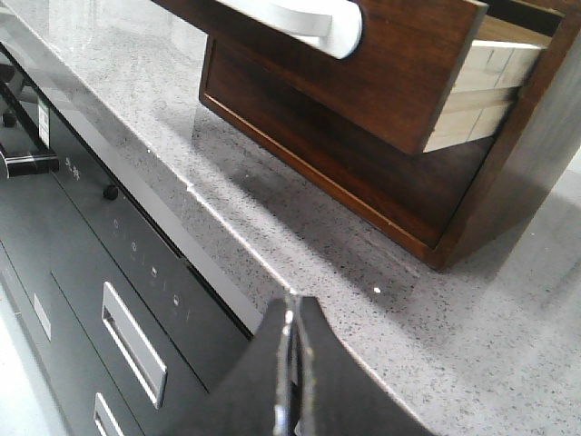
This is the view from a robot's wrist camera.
<question>Find the distance between the spot at pixel (391, 36) and the camera.
A. 5.4cm B. 11.2cm C. 23.3cm</question>
<answer>C</answer>
<question>What distance separates the drawer at pixel (408, 83) from the camera?
A. 23.3cm B. 4.1cm C. 13.1cm D. 7.4cm</question>
<answer>A</answer>
<question>camera to the spot at pixel (449, 129) distance pls
A. 25.4cm B. 37.3cm</question>
<answer>A</answer>
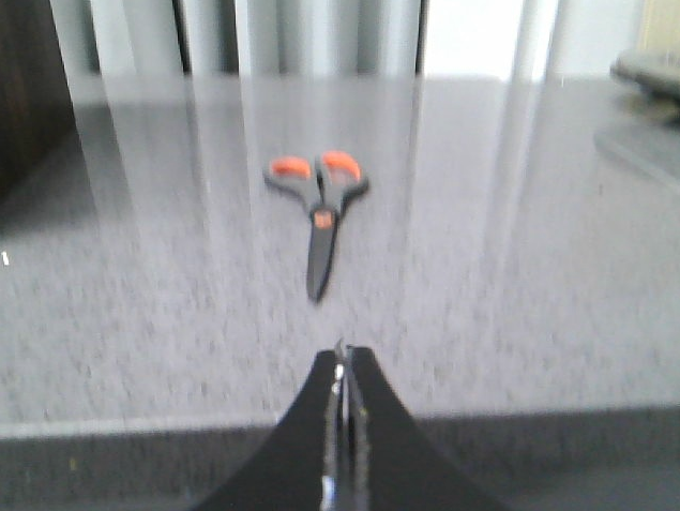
<question>Find the distance between the spot at pixel (338, 223) and the camera.
A. 56.3cm B. 19.3cm C. 33.0cm D. 96.1cm</question>
<answer>C</answer>
<question>What distance separates the scissors at pixel (317, 207) from the camera?
A. 49.9cm B. 33.8cm</question>
<answer>B</answer>
<question>camera to the spot at pixel (192, 423) distance pls
A. 19.2cm B. 12.2cm</question>
<answer>A</answer>
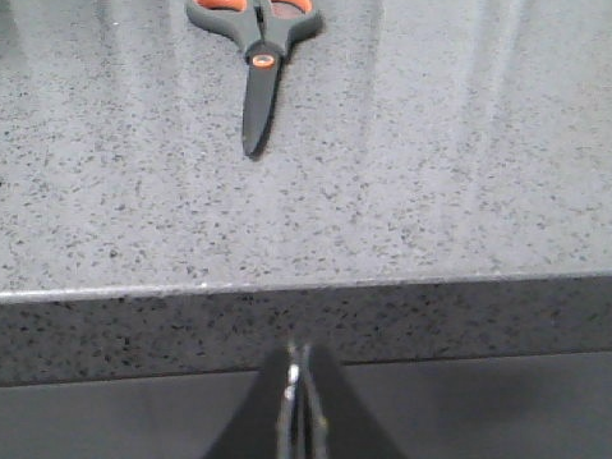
<question>Find the distance between the scissors at pixel (253, 35) and the camera.
A. 24.3cm B. 17.2cm C. 34.3cm D. 12.2cm</question>
<answer>C</answer>
<question>What distance separates the spot at pixel (443, 72) from the camera?
A. 73.0cm B. 33.6cm</question>
<answer>B</answer>
<question>camera to the spot at pixel (36, 147) distance pls
A. 117.4cm B. 12.3cm C. 26.1cm D. 55.4cm</question>
<answer>C</answer>
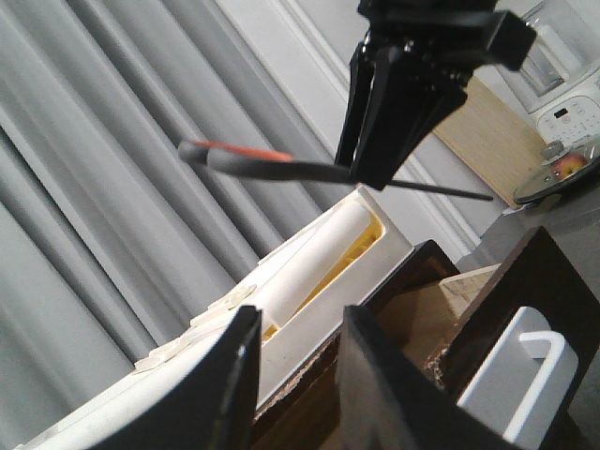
<question>Find the distance between the scissors at pixel (282, 168) and the camera.
A. 43.7cm B. 23.6cm</question>
<answer>B</answer>
<question>What distance separates the spot at pixel (469, 127) from the camera?
A. 119.8cm B. 179.9cm</question>
<answer>A</answer>
<question>camera to the spot at pixel (334, 114) distance pls
A. 232.0cm B. 109.4cm</question>
<answer>B</answer>
